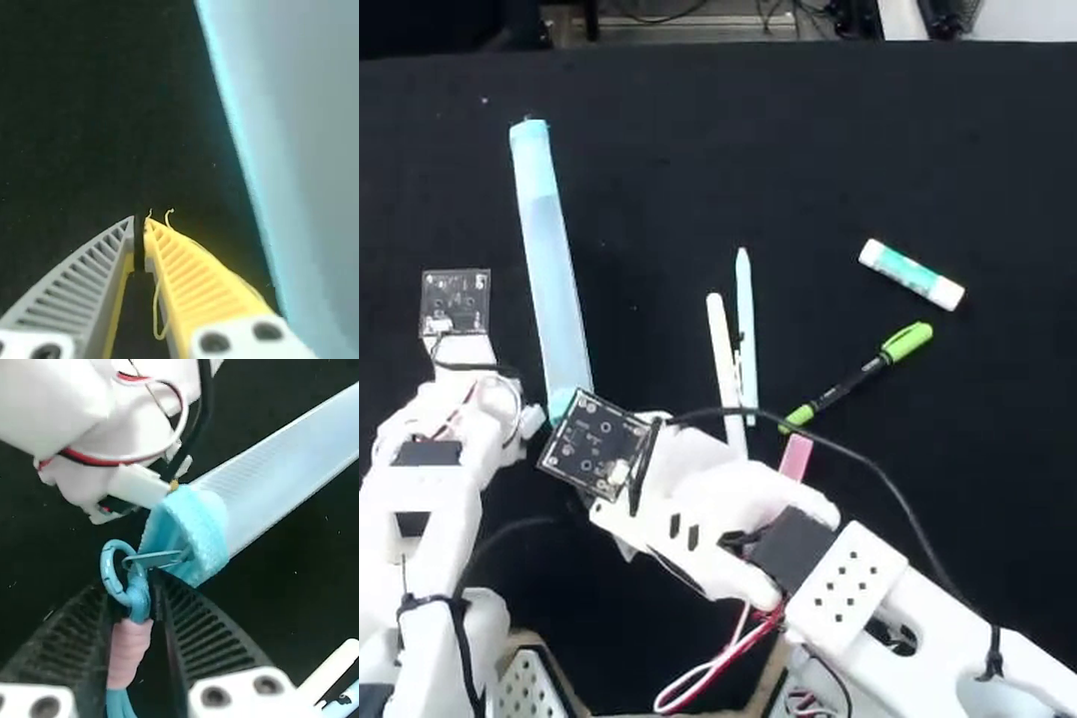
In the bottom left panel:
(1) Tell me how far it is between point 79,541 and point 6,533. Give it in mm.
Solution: 42 mm.
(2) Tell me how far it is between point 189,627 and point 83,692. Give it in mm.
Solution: 34 mm.
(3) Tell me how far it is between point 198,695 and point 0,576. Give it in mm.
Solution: 156 mm.
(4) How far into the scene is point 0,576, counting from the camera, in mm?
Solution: 190 mm.
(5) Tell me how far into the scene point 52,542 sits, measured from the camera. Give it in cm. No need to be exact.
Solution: 21 cm.
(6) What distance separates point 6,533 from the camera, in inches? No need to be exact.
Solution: 8 in.
